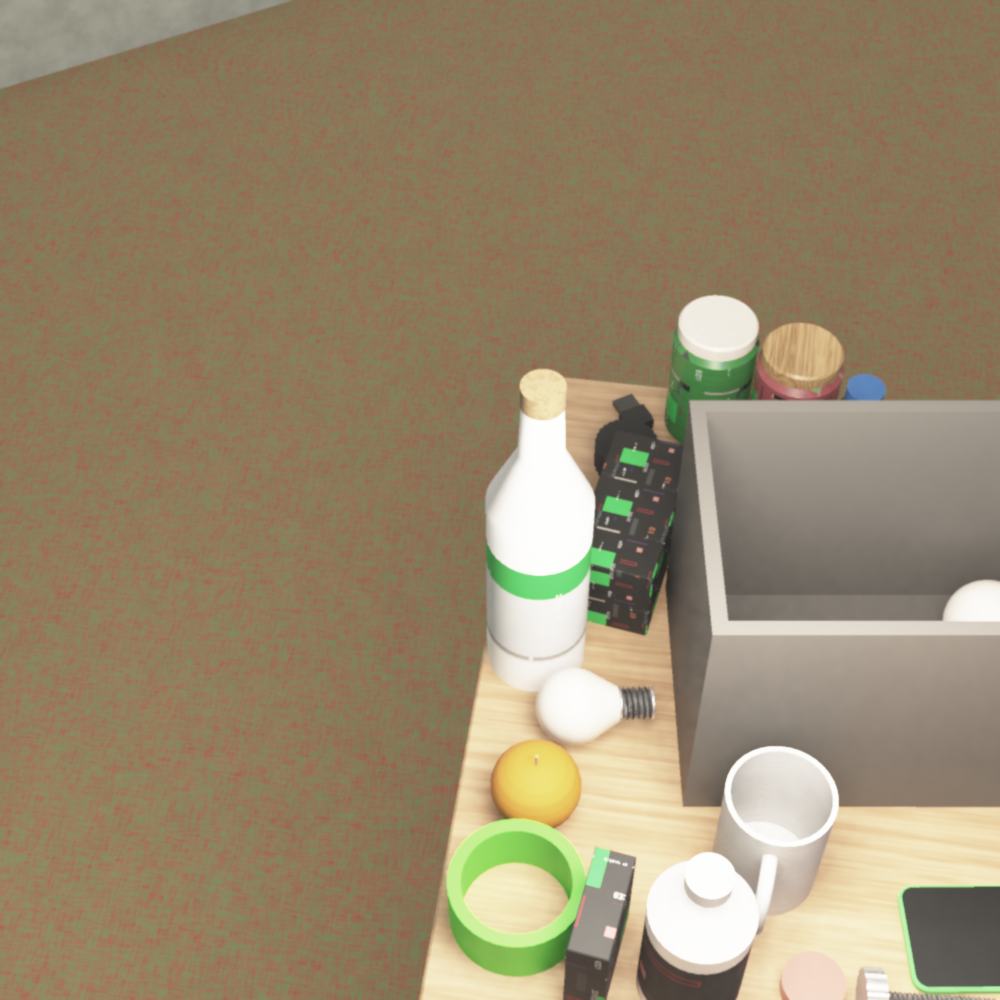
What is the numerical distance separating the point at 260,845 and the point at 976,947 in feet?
4.198

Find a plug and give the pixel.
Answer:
(633,410)

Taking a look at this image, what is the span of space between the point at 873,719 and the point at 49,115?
2562 mm

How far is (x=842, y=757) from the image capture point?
114.0 cm

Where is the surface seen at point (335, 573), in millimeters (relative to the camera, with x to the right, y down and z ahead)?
(-251, 112, 2499)

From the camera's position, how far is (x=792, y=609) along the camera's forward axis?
1303mm

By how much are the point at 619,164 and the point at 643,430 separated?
5.976ft

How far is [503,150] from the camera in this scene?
3.143 meters

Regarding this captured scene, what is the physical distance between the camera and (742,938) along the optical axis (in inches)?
39.62

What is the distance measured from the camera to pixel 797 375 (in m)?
1.297

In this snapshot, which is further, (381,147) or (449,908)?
(381,147)

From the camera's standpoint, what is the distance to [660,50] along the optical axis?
10.980 feet

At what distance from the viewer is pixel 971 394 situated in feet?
8.974

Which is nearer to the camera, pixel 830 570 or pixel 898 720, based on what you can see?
pixel 898 720

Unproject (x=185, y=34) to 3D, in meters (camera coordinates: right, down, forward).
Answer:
(-0.650, -0.963, 3.383)

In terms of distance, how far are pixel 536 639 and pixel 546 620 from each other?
0.97 inches

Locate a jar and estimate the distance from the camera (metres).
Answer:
(710, 357), 1.323 metres

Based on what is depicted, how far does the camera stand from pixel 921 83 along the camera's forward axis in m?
3.276

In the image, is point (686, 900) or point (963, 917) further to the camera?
point (963, 917)
